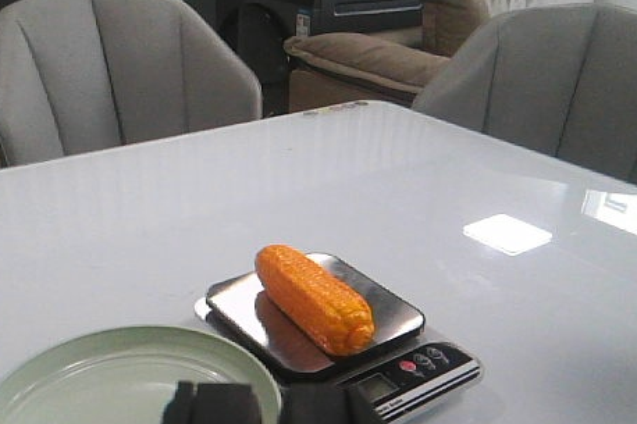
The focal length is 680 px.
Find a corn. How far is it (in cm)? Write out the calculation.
Position in the image: (317, 302)
Endpoints: (292, 319), (334, 277)
Size in pixels = √((334 − 292)² + (319 − 277)²) = 59 px
True size ≈ 4.4 cm
Depth = focal length × true size / size in pixels = 680 × 4.4 / 59 = 50.7 cm
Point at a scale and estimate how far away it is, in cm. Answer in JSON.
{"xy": [410, 369], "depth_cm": 50.1}
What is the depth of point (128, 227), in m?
0.751
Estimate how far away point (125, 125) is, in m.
1.289
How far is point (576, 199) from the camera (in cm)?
84.6
